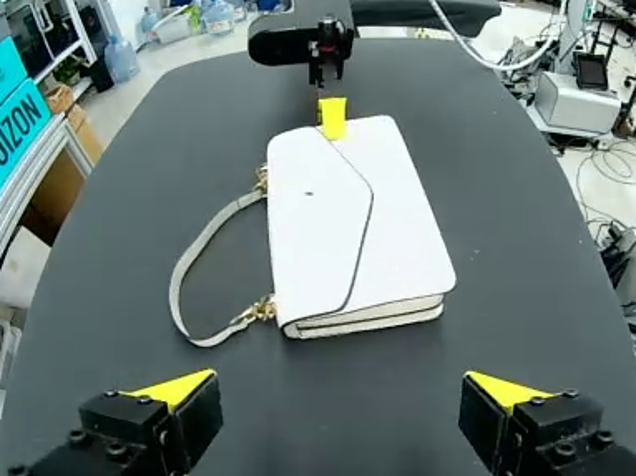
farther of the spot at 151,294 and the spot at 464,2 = spot at 464,2
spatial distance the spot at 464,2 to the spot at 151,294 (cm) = 114.5
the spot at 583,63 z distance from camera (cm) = 130.5
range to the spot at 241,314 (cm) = 30.7
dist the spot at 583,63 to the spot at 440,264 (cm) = 195.1
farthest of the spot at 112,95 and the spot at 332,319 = spot at 112,95
